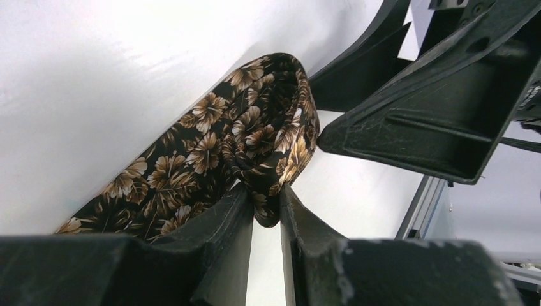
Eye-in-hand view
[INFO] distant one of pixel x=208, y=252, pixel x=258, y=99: pixel x=258, y=99
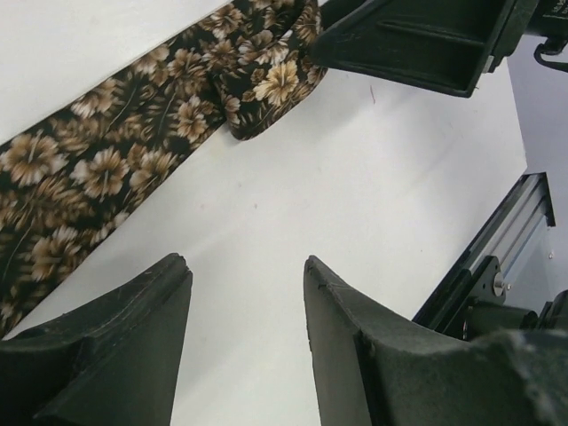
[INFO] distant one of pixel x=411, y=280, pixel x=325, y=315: pixel x=411, y=280
